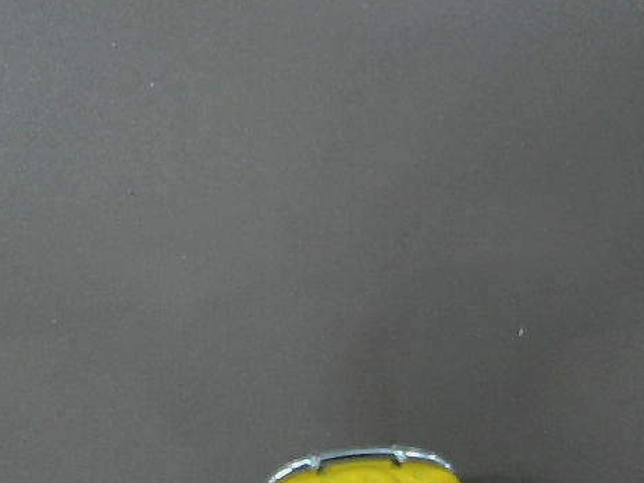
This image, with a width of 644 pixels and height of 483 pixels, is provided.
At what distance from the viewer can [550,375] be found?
0.195 meters

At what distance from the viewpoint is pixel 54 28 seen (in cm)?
20.2

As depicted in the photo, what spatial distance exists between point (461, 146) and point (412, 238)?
32 millimetres

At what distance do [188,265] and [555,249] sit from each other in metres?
0.112

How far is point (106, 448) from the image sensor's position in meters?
0.194

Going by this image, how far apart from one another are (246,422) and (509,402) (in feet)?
0.261

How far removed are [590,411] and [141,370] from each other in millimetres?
136

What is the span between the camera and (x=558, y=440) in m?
0.194

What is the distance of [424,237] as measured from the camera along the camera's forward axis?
19.8 centimetres

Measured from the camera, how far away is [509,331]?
0.644 feet

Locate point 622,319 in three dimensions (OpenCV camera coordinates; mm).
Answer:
(91, 24, 196)

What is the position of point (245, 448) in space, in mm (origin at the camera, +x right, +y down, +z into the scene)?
(-23, 62, 194)

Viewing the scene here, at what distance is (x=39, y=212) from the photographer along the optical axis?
0.651ft

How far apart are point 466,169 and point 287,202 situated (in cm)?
5.6

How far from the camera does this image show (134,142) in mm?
200

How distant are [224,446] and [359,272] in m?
0.066

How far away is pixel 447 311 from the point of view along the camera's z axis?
0.645 feet

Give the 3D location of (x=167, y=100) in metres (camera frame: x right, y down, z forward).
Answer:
(-0.048, -0.044, 0.201)
